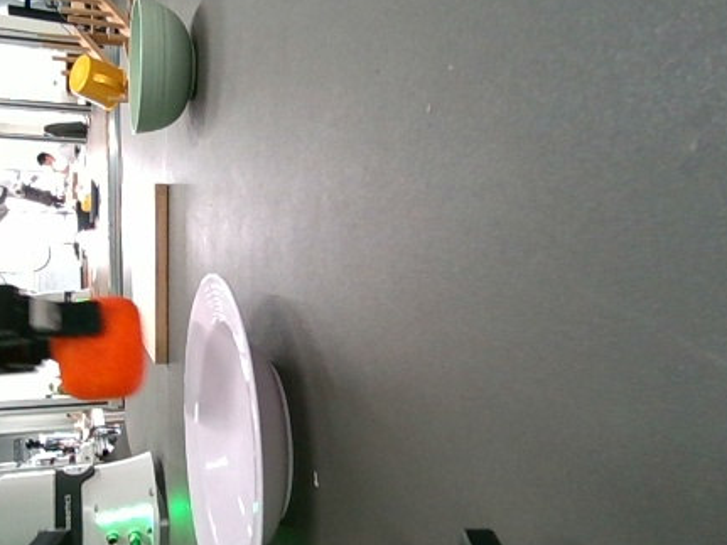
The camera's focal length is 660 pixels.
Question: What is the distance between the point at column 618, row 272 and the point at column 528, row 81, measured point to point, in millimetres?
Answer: ~63 millimetres

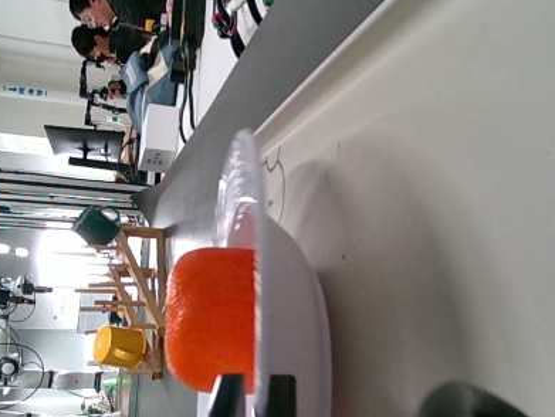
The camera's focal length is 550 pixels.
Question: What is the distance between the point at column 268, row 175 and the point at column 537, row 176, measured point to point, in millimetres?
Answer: ~236 millimetres

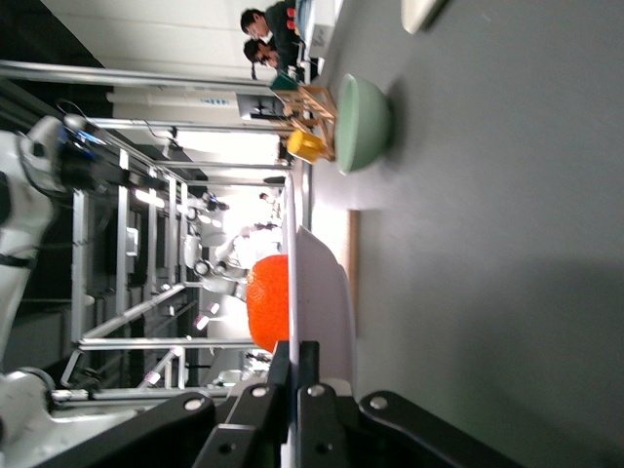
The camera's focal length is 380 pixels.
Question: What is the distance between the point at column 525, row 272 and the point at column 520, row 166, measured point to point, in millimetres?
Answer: ~67 millimetres

